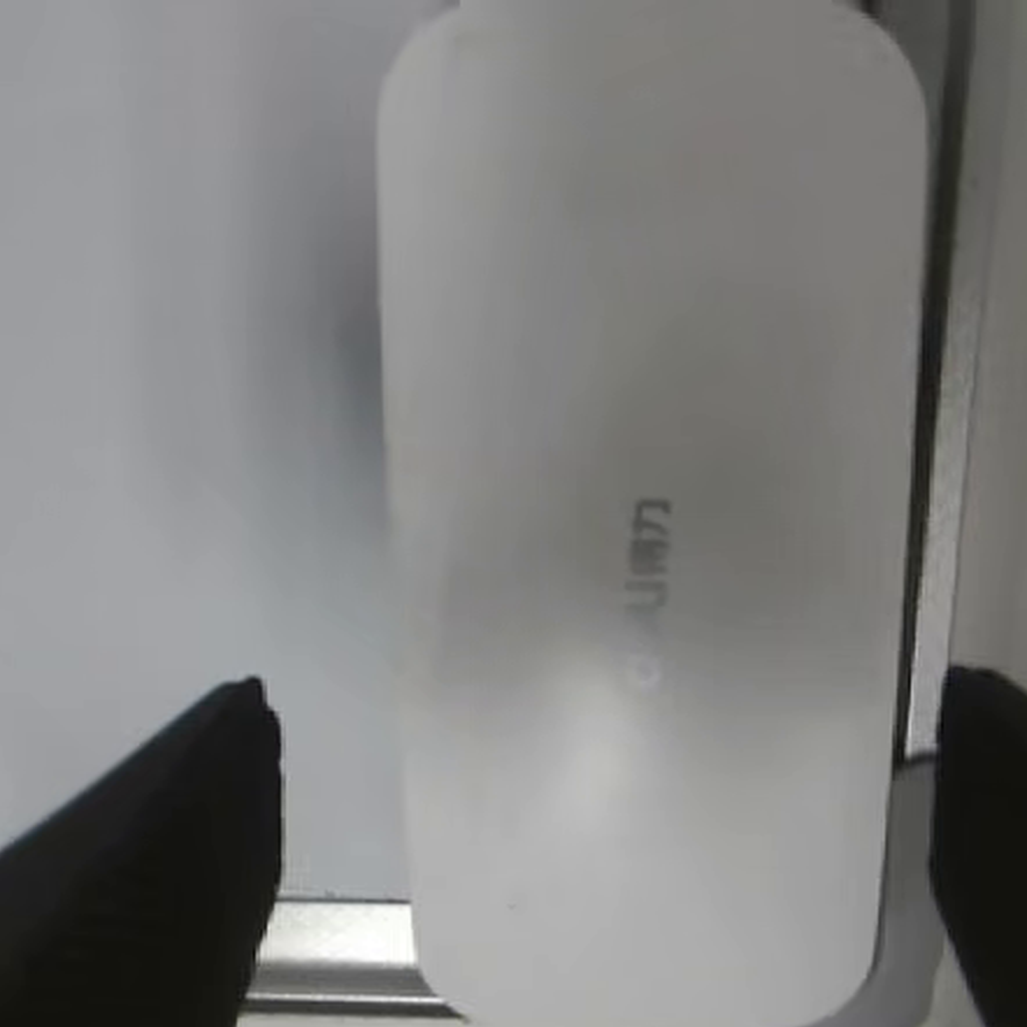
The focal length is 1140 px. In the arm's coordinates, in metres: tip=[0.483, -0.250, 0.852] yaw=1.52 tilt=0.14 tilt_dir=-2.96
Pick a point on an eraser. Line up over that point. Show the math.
Eraser: at (647, 535)
Going straight down, the gripper lands at: (605, 648)
Offset right in the image: about 0.005 m
Offset up in the image: about 0.015 m
Image right, in the arm's axes = (cos(yaw), sin(yaw)) = (cos(1.52), sin(1.52)) = (0.051, 0.999)
Image up, in the arm's axes = (-sin(yaw), cos(yaw)) = (-0.999, 0.051)
Move = offset right * image right + offset up * image up = 0.005 * (0.051, 0.999) + 0.015 * (-0.999, 0.051) = (-0.015, 0.006) m
New position = tip + move = (0.483, -0.250) + (-0.015, 0.006) = (0.468, -0.244) m
Distance to move = sqrt((-0.015)^2 + 0.006^2) = 0.016 m
Already lined up (within 0.02 m)? 0.016 < 0.02, so yes
